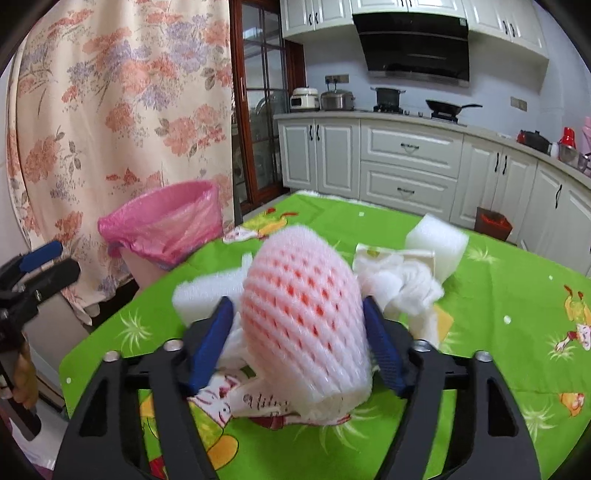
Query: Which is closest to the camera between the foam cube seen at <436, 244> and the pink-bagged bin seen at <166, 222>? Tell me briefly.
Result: The foam cube sits closer.
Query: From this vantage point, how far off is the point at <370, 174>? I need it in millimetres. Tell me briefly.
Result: Its depth is about 1583 mm.
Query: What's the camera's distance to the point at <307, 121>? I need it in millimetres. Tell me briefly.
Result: It's about 1649 mm away.
